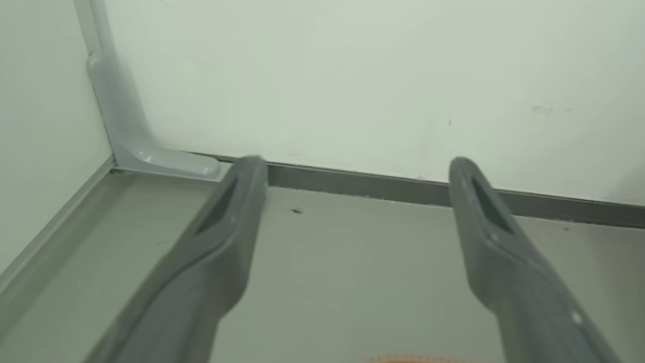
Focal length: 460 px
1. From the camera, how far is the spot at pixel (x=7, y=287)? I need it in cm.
54.6
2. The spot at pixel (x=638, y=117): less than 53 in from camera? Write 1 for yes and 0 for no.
1
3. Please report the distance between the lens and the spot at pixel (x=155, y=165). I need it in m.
0.696
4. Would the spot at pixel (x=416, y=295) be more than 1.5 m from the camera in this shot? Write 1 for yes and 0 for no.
0
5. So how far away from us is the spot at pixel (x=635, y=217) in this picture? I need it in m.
0.721
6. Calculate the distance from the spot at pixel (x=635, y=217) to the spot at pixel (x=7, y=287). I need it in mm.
905
